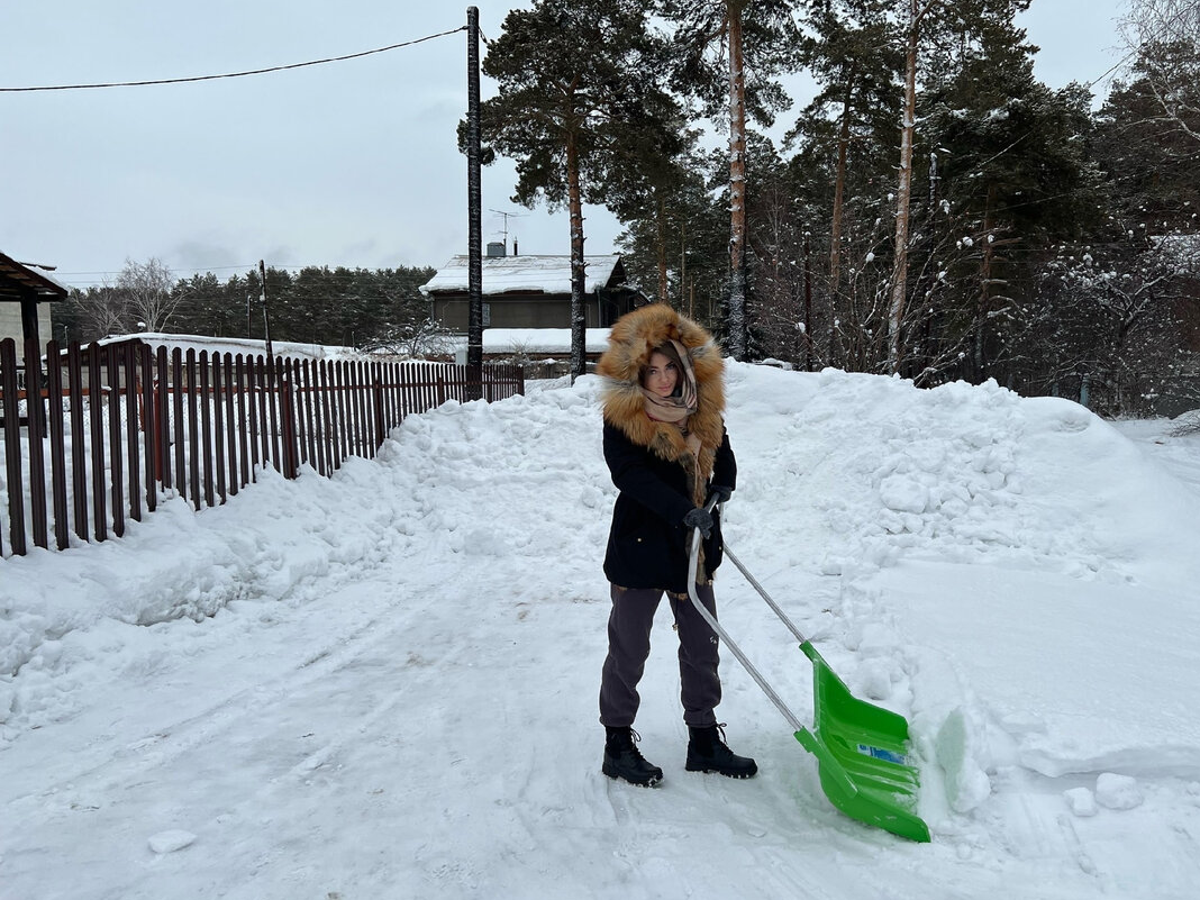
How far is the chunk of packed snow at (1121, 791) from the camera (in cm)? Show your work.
Edge pixels: (1094, 793), (1142, 793)
True size ≈ 16.6 cm
Apparent size = 1142 - 1094 = 48 px
Focal length ≈ 760 px
Distance from the camera = focal length × true size / apparent size = 760 × 16.6 / 48 = 262.8 cm
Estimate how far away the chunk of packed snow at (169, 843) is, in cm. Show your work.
Edge pixels: (148, 847), (195, 835)
True size ≈ 16.3 cm
Apparent size = √((195 - 148)² + (847 - 835)²) = 49 px
Distance from the camera = focal length × true size / apparent size = 760 × 16.3 / 49 = 252.8 cm
